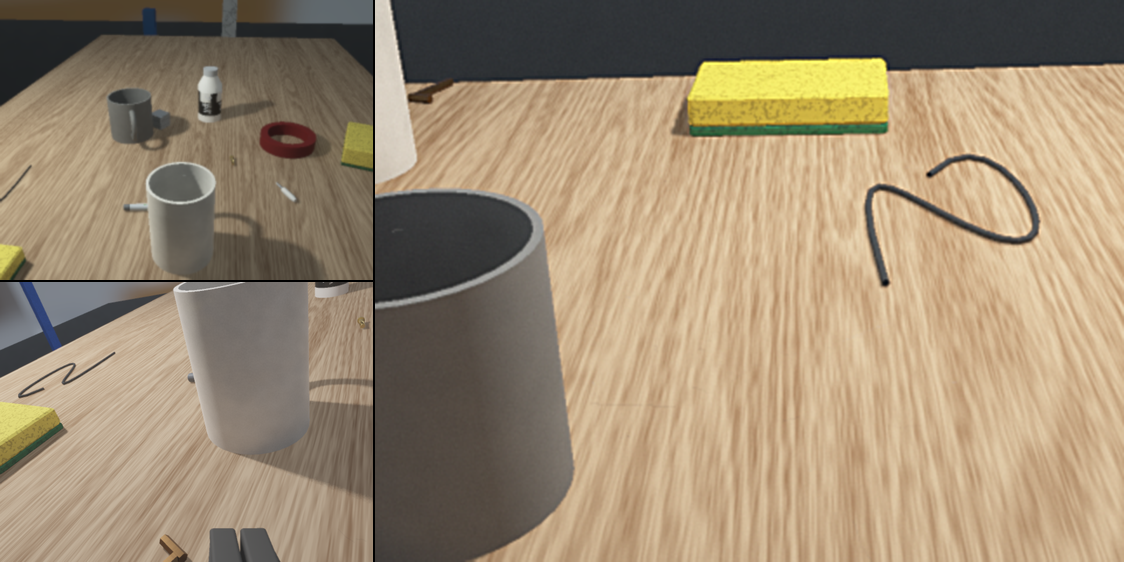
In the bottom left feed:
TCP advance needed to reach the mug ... 9 centimeters.
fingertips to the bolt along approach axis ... 28 centimeters.
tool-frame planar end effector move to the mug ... Right 2 centimeters and up 6 centimeters.
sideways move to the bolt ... Right 17 centimeters.
